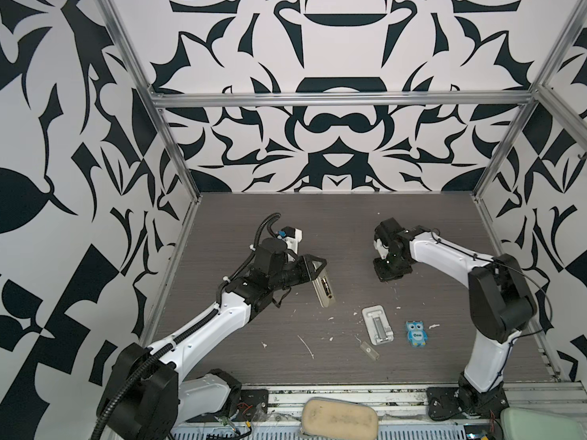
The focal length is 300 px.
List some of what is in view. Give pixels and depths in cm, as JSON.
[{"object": "remote battery cover", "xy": [365, 346], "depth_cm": 84.4}, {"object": "blue owl figurine", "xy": [416, 334], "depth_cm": 85.3}]
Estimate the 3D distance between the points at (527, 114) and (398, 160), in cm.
43.3
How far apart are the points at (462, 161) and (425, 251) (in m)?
0.69
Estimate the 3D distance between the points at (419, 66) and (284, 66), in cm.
40.6
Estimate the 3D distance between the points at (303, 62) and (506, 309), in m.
0.81
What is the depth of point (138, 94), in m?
0.92
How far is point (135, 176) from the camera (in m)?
0.90
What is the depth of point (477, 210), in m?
1.21
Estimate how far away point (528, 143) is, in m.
0.99
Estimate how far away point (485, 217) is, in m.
1.21
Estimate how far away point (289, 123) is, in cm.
103.4
